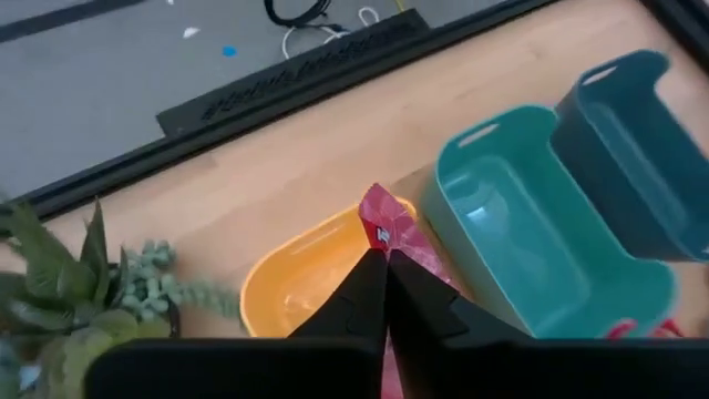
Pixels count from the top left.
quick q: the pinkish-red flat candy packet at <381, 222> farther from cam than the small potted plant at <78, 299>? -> Nope
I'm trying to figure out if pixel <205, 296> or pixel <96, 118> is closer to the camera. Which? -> Pixel <205, 296>
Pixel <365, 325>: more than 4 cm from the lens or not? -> Yep
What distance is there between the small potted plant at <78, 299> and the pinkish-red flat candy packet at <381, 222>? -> Around 19.7 cm
